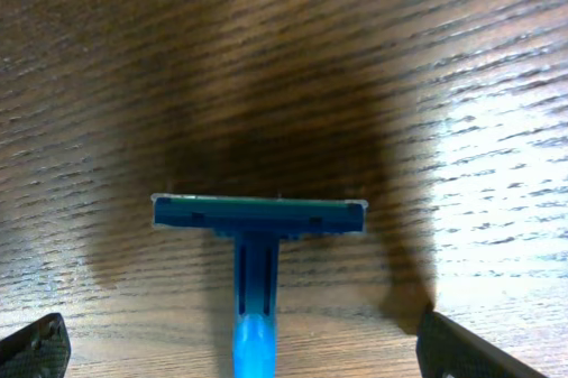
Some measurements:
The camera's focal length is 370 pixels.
### What's the offset between my fingertips and the blue razor, per axis of my own frame? Give it in cm. Roughly is fine.
1 cm to the right / 4 cm up / 1 cm back.

